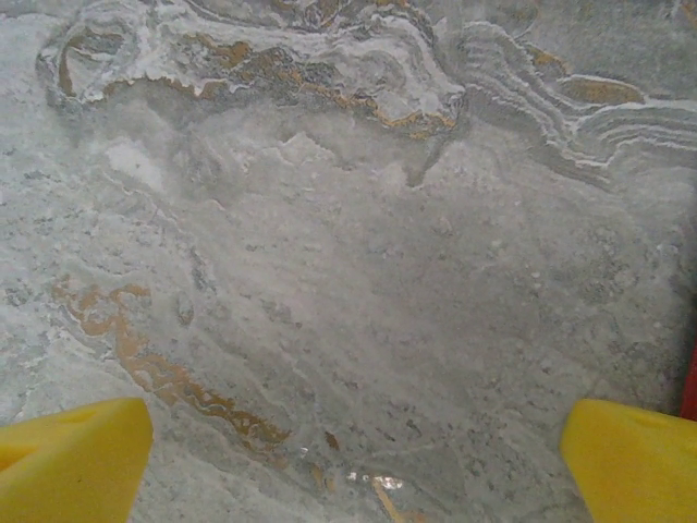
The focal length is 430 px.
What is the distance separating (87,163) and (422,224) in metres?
0.085

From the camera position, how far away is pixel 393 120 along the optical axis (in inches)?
3.74

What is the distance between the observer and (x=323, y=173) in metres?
0.098

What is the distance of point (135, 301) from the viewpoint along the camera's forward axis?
10.7cm

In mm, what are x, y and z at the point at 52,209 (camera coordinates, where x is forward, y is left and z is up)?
(109, 78, 14)

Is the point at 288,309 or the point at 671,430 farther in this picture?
the point at 288,309

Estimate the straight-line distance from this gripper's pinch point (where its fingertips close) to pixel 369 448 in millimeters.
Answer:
11

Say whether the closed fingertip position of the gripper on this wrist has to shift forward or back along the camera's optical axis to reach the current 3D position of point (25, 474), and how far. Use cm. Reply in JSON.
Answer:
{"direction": "back", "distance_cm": 3.2}

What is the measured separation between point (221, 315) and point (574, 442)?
8.5 centimetres

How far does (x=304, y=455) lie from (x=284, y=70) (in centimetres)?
9.1

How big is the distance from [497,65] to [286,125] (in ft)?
0.158

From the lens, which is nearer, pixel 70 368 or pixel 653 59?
pixel 653 59

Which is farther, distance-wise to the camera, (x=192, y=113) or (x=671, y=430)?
(x=192, y=113)

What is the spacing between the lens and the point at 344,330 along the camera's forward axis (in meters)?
0.099

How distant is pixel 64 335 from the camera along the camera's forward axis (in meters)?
0.110

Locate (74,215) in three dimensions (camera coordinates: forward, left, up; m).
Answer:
(0.108, 0.071, 0.012)

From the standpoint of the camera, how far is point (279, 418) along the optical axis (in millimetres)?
102

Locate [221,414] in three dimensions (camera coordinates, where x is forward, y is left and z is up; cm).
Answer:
(10.4, 3.2, -3.7)

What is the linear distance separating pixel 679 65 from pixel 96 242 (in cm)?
13.8

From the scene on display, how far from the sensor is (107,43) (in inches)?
4.12

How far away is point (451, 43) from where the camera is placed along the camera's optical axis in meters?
0.092

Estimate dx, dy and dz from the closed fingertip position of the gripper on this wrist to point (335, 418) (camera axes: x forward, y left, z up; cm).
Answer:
(0.7, 0.5, -0.2)

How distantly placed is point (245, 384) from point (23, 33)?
105mm

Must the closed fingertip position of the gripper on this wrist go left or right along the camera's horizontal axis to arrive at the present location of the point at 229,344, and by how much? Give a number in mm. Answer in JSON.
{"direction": "left", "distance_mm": 31}

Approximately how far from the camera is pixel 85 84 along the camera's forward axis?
0.348 ft
